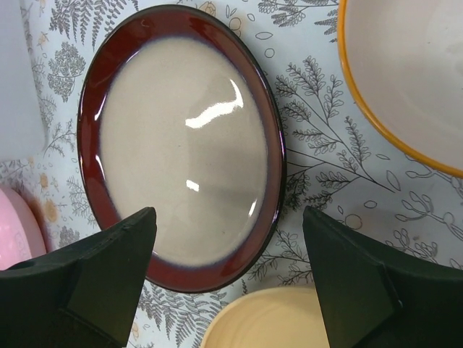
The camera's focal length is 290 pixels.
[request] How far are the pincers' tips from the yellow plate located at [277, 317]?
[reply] 88 mm
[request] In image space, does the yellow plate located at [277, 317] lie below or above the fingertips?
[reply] below
